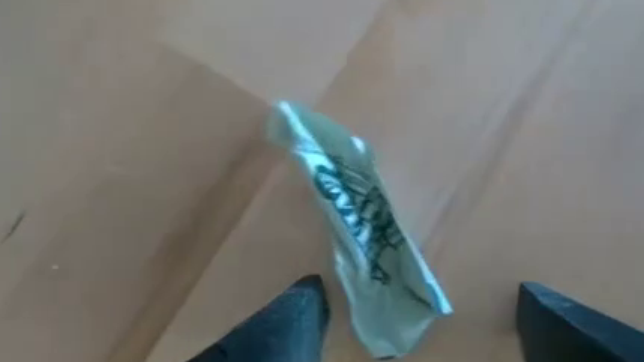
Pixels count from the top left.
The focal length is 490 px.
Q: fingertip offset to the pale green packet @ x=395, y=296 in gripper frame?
left 7mm / up 9mm / back 14mm
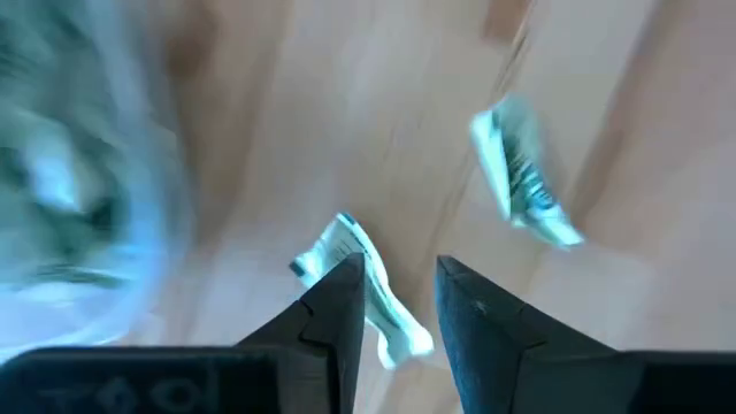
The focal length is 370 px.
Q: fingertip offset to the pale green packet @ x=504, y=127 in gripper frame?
right 37mm / up 38mm / forward 38mm
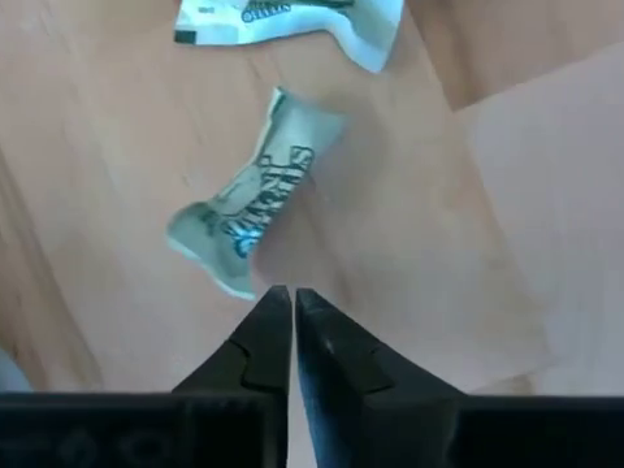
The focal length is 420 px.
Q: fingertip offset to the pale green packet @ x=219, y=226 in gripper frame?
left 20mm / up 21mm / forward 7mm
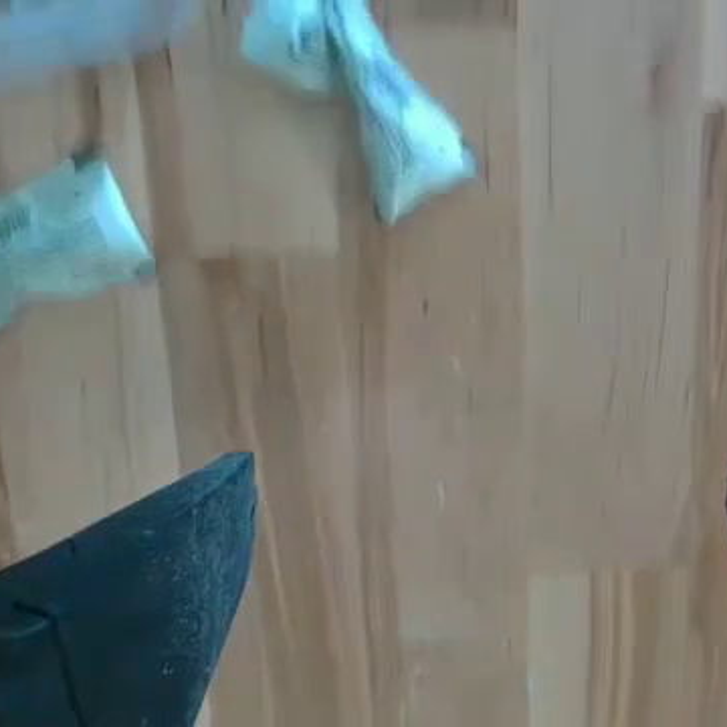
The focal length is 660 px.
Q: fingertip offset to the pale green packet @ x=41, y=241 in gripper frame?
left 102mm / up 30mm / forward 54mm
